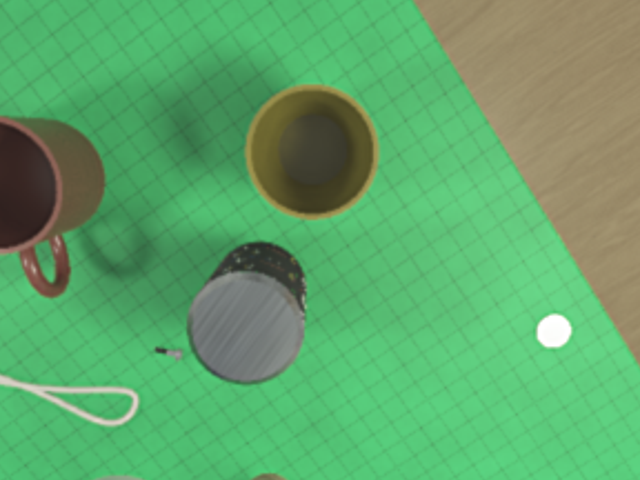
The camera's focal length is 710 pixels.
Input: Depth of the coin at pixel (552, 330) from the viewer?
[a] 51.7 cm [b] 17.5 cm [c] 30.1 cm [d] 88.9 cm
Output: [a]
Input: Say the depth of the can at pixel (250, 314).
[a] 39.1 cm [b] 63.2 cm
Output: [a]
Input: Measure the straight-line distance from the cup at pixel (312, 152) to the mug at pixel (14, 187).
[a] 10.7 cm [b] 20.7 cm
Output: [b]
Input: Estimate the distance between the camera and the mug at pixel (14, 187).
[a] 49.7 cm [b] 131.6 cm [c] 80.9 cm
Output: [a]
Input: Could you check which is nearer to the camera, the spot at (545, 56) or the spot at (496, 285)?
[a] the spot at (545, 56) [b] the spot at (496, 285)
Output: [b]
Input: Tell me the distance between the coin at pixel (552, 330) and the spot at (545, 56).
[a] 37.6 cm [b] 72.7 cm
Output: [b]
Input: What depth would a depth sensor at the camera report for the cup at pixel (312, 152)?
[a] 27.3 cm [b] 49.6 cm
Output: [b]
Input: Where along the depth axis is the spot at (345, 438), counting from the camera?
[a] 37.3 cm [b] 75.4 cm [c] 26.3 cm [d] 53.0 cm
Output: [d]
